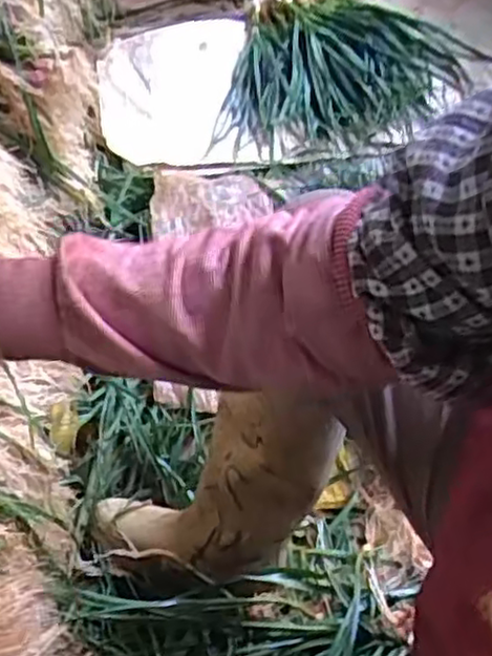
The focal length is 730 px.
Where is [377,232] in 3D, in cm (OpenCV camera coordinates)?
(5.7, -4.1, 33.5)

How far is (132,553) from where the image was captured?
0.777m

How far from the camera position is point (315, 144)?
4.482 feet

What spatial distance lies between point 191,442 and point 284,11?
113.6cm

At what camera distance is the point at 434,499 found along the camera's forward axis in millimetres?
554

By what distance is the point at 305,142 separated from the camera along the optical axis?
1.374 metres

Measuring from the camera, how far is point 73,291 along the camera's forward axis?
0.412 meters

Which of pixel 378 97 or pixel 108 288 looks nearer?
pixel 108 288

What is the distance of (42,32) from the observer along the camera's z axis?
0.923 metres

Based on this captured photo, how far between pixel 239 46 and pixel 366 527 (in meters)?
1.171

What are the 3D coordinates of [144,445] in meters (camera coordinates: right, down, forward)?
(-0.125, 0.145, 0.887)

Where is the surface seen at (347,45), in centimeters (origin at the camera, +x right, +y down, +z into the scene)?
(19.7, -55.0, 152.6)

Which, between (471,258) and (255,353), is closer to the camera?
(471,258)

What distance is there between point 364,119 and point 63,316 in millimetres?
1098

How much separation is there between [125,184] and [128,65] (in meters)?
0.525

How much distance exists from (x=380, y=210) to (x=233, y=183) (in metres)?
0.854

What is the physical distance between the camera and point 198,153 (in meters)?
1.546

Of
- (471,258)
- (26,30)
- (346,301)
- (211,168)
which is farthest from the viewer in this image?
(211,168)

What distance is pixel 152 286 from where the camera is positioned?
414 mm

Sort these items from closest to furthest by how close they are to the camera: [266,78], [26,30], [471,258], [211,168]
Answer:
[471,258] → [26,30] → [211,168] → [266,78]

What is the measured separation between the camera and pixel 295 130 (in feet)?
4.590

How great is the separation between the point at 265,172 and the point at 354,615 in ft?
2.663

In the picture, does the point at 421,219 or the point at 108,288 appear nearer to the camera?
the point at 421,219
